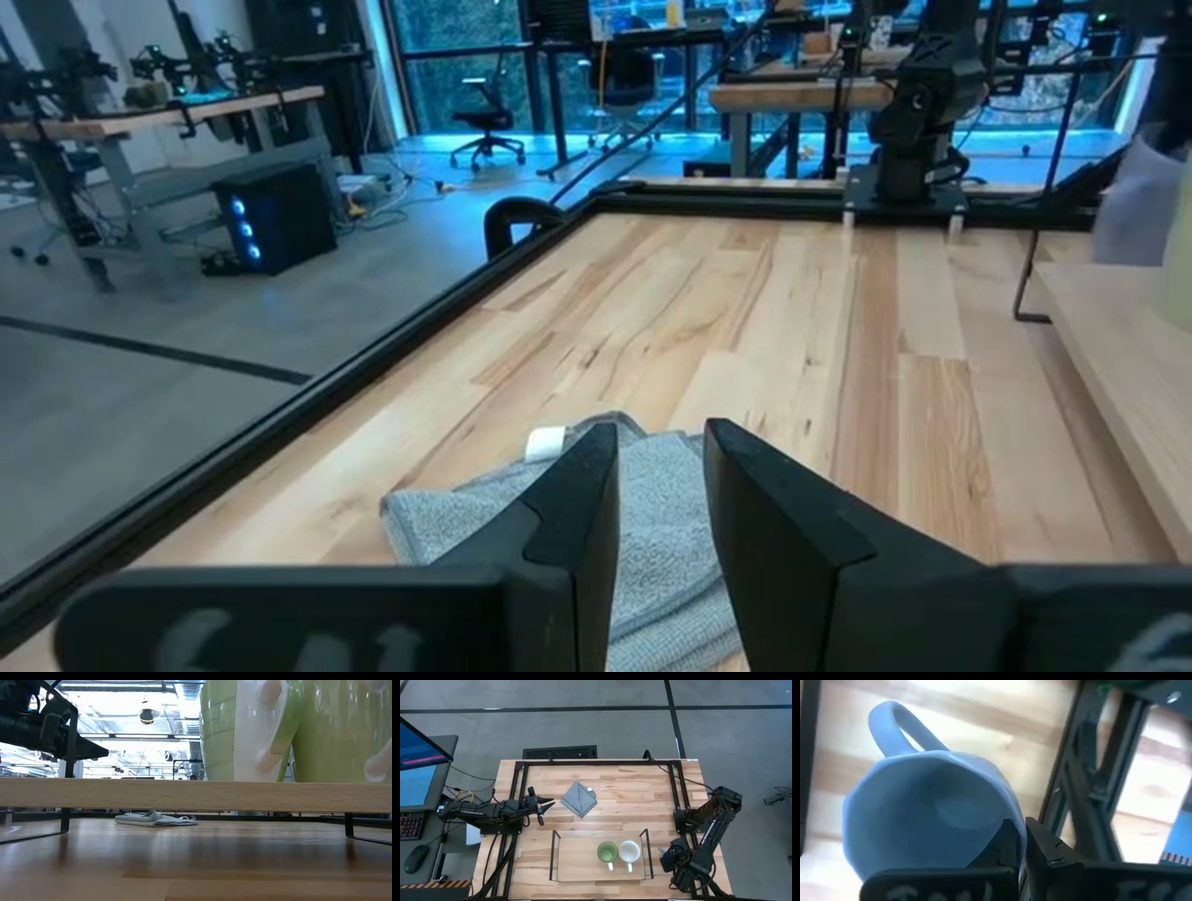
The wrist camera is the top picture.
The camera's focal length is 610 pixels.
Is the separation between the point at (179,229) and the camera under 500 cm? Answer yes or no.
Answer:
yes
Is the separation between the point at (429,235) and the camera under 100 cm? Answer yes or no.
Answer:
no
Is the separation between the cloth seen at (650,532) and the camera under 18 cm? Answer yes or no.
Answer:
no
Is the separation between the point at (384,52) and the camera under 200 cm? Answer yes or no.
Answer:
no
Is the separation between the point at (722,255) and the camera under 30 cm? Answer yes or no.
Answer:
no
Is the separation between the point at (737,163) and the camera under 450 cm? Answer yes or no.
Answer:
yes
